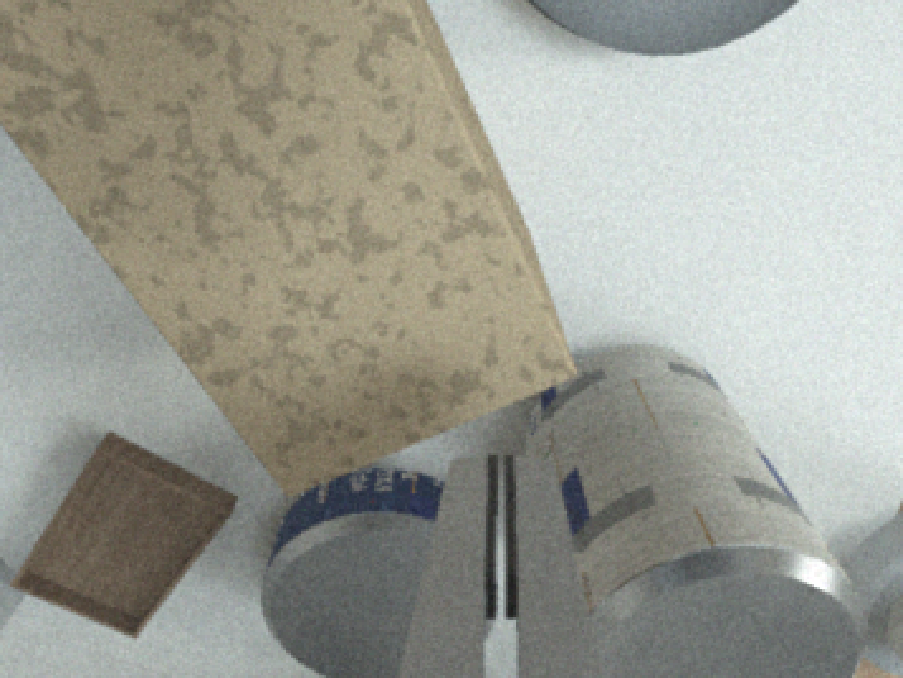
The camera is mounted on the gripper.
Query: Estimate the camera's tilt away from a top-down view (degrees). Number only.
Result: 25
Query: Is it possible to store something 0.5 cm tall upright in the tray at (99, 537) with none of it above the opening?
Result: Yep.
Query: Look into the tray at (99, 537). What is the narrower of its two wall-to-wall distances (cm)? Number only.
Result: 4.6
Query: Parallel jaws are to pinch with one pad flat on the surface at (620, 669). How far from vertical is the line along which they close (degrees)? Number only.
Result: 0
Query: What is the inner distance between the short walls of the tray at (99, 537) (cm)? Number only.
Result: 7.4
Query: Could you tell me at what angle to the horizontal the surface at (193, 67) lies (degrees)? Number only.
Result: 0
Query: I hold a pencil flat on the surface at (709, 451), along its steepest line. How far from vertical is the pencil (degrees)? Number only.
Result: 0
